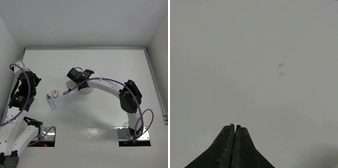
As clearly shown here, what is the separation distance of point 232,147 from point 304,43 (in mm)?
407

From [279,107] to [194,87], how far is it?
0.14 meters

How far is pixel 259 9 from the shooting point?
1.572ft

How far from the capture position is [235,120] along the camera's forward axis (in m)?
0.40

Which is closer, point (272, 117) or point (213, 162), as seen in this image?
point (213, 162)

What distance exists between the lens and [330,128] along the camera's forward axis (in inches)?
17.85

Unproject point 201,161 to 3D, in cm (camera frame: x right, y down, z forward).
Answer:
(-1.9, 2.7, 9.2)

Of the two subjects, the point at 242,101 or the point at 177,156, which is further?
the point at 242,101

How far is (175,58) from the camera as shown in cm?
39.7

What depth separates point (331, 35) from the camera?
0.52 meters

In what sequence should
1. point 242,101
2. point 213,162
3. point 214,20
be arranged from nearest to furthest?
point 213,162
point 242,101
point 214,20

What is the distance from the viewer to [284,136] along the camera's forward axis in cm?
41.9

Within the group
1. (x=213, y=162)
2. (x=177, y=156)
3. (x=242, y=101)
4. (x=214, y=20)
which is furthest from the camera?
(x=214, y=20)

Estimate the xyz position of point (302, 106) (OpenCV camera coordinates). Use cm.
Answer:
(8.0, 3.8, 44.8)

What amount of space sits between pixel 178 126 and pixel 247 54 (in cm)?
16.0

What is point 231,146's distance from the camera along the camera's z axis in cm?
10.9

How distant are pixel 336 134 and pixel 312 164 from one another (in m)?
0.07

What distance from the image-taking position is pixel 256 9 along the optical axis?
0.48 metres

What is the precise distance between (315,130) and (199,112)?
194mm

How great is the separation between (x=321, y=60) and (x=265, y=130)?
175 millimetres

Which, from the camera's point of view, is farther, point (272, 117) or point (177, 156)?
point (272, 117)

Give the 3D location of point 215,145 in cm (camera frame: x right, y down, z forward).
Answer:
(-1.6, 2.6, 11.0)

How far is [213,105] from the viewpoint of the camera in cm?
39.5
